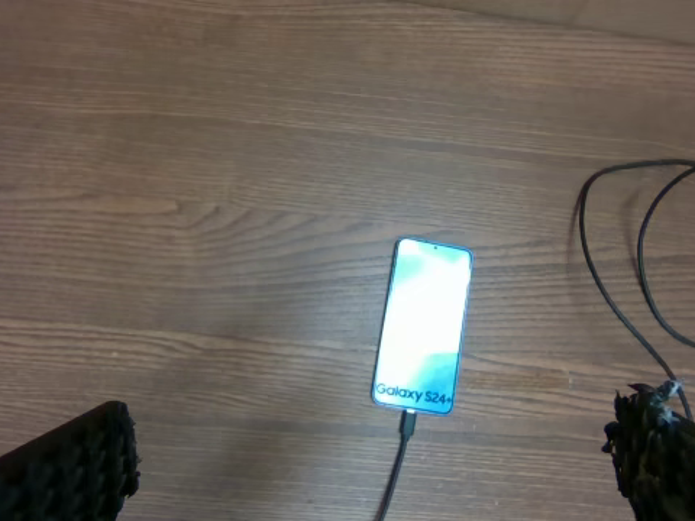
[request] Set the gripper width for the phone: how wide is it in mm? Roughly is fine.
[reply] 77
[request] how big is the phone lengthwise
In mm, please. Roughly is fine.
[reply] 156
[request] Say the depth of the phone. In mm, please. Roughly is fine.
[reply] 434
